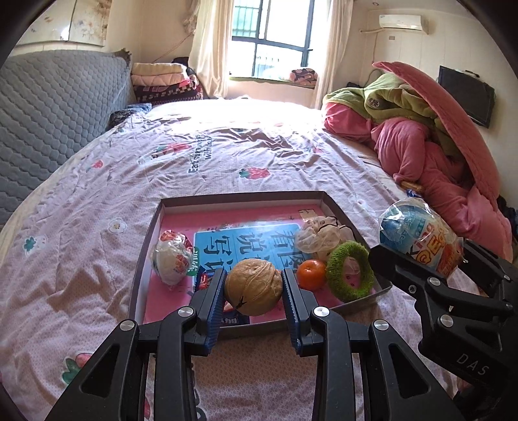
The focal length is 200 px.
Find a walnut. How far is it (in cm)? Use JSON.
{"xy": [253, 287], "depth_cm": 10.0}
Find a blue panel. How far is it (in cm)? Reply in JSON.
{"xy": [246, 243], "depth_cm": 29.0}
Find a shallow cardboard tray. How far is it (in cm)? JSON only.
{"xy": [144, 246], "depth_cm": 23.5}
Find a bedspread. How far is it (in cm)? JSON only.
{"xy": [97, 201], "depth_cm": 32.1}
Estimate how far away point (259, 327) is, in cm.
16.9
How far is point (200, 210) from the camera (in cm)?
33.8
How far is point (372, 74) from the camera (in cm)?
222.4
